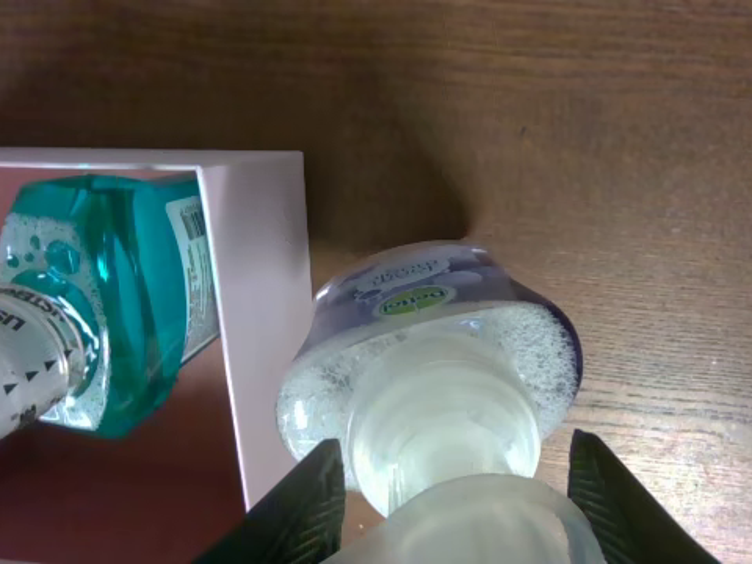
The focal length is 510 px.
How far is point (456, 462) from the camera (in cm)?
9.0
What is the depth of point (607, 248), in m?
0.246
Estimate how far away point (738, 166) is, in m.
0.229
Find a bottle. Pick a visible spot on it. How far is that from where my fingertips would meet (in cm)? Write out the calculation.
Where the fingertips would meet: pixel (436, 467), depth ≈ 9.5 cm
Bottle: pixel (71, 339), depth ≈ 12.3 cm
Forward = object depth - fingertip depth = 12.3 - 9.5 = 2.8 cm
Right of the fingertips ≈ -8.9 cm
Down from the fingertips ≈ -2.1 cm
Distance = √(forward² + right² + down²) = √(2.8² + (-8.9)² + (-2.1)²) = 9.6 cm
